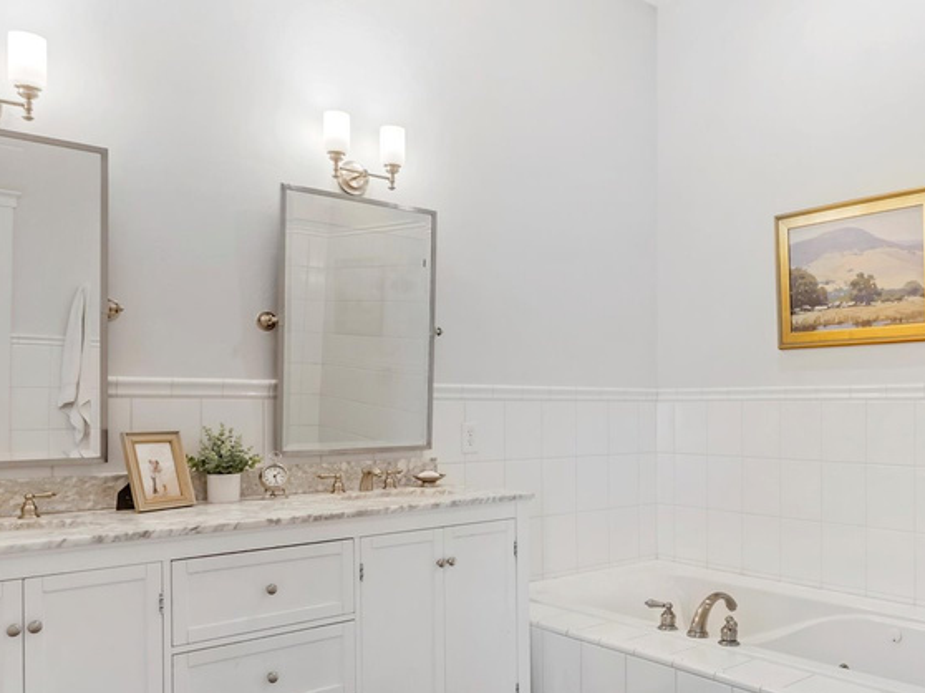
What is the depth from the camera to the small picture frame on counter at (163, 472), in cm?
229.9
